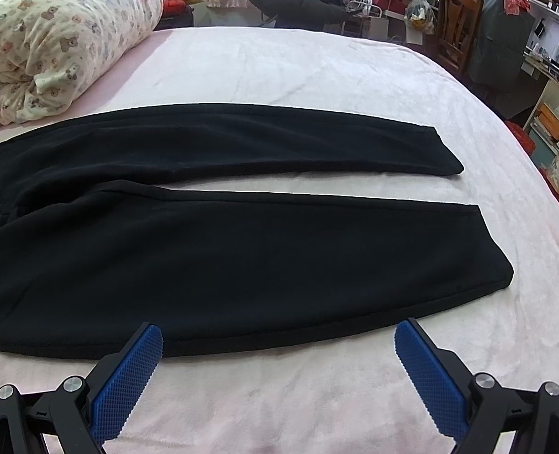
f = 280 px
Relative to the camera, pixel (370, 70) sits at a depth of 64.9 centimetres.
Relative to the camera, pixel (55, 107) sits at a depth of 39.2 centimetres.
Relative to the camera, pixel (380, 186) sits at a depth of 35.8 centimetres.
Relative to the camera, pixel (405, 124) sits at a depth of 44.1 centimetres.
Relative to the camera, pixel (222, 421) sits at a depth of 17.5 centimetres.
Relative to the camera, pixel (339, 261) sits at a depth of 26.7 centimetres.
